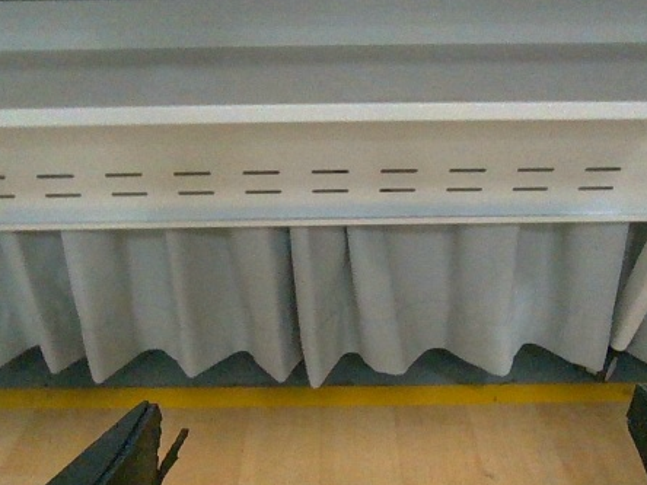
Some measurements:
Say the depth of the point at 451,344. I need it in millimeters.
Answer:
973mm.
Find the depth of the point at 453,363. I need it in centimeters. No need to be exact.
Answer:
104cm.
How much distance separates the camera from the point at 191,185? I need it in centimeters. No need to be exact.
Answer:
79cm.
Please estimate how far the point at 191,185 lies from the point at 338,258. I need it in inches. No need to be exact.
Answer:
9in.
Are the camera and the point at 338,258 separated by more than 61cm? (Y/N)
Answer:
Y.
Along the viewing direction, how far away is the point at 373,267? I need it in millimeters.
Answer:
869mm.
